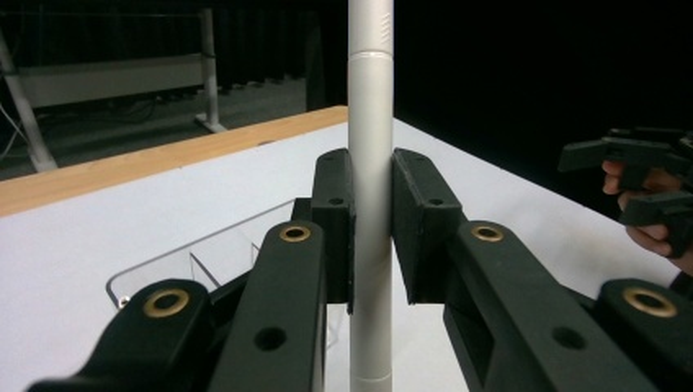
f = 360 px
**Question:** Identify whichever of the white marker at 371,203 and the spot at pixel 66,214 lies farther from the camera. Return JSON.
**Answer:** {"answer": "spot at pixel 66,214"}

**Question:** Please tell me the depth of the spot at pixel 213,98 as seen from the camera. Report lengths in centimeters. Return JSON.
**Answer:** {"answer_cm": 182.4}

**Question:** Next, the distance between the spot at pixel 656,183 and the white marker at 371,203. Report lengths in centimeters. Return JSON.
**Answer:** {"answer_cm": 34.9}

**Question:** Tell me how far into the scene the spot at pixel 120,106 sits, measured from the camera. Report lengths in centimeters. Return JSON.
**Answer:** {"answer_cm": 201.9}

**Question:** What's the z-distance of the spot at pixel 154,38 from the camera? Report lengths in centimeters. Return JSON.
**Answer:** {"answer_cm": 188.0}

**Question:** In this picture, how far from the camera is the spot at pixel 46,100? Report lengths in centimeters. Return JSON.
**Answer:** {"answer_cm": 141.0}

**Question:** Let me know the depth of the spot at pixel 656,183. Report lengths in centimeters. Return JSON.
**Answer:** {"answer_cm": 31.4}

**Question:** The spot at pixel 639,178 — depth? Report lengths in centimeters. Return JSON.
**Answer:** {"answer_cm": 31.6}

